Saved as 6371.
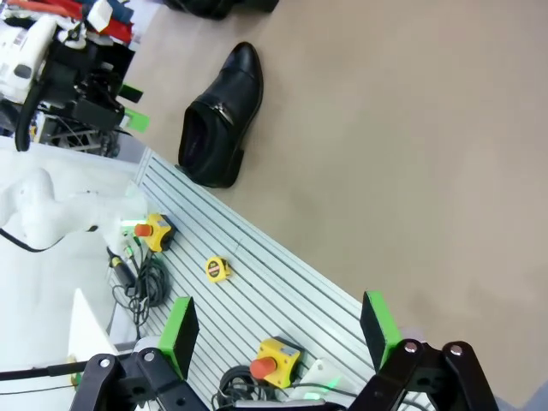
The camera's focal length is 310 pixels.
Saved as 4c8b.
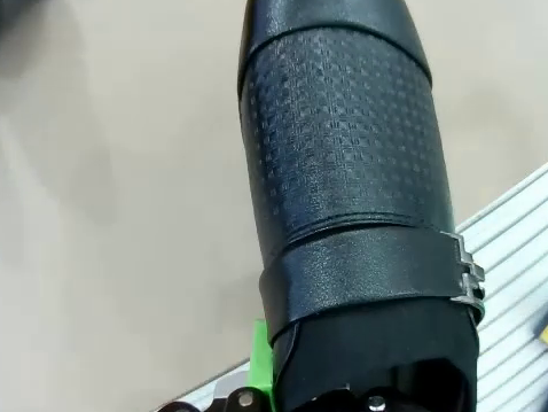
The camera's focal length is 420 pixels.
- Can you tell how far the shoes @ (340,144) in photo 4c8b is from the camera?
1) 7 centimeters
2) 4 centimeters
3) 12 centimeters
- 3
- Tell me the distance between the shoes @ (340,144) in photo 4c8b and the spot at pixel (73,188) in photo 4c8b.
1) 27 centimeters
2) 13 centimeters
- 1
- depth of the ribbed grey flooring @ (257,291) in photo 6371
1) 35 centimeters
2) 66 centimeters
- 2
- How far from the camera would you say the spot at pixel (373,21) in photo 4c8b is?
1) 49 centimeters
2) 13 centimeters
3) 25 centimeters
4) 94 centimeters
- 2
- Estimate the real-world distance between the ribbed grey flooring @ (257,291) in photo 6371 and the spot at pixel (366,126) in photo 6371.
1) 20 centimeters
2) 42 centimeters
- 2
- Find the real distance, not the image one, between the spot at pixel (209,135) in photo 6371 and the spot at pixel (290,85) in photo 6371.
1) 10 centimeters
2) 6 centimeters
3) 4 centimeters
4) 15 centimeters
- 4
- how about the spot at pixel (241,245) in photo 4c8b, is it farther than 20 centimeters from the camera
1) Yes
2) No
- 1
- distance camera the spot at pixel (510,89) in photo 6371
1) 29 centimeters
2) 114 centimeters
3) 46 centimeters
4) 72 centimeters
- 1
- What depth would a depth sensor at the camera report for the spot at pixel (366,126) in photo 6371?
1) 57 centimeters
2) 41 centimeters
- 2
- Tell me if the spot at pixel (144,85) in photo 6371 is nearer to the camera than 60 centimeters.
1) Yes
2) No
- 2
